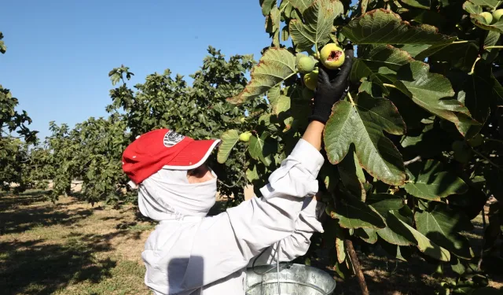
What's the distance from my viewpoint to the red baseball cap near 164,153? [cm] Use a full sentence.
In camera coordinates, the red baseball cap near 164,153 has a depth of 144.2 centimeters.
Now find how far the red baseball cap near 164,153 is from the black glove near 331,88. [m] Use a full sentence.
From the black glove near 331,88 to the red baseball cap near 164,153 it is 0.561 meters.
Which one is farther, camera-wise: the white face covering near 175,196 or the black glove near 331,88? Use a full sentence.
Between the white face covering near 175,196 and the black glove near 331,88, the more distant from the lens is the white face covering.
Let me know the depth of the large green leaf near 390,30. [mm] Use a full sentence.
The distance between the lens and the large green leaf near 390,30 is 1013 millimeters.
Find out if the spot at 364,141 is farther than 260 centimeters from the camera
No
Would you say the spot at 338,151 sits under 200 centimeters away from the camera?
Yes
